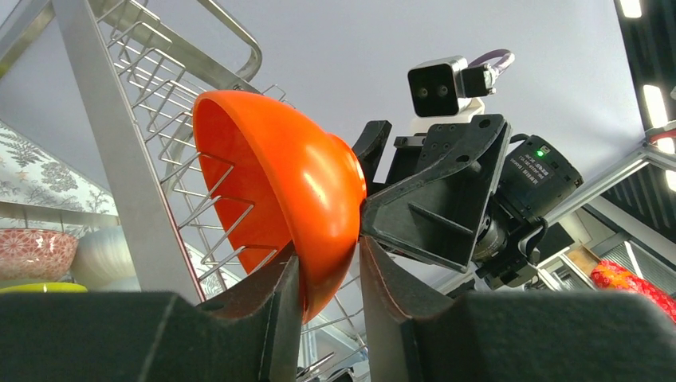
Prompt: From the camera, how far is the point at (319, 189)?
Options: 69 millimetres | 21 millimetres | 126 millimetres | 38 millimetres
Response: 126 millimetres

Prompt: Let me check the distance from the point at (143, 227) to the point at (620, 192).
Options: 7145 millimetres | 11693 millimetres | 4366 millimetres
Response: 4366 millimetres

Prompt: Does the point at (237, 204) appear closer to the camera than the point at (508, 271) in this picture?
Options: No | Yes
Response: Yes

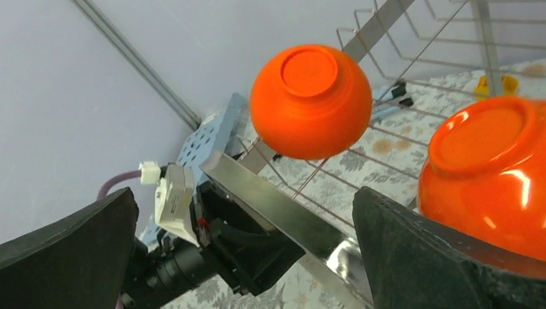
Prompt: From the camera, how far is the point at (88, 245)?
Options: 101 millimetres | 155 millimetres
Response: 101 millimetres

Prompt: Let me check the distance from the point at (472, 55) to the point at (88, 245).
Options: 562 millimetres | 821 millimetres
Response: 821 millimetres

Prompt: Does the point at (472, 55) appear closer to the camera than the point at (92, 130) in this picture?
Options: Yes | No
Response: Yes

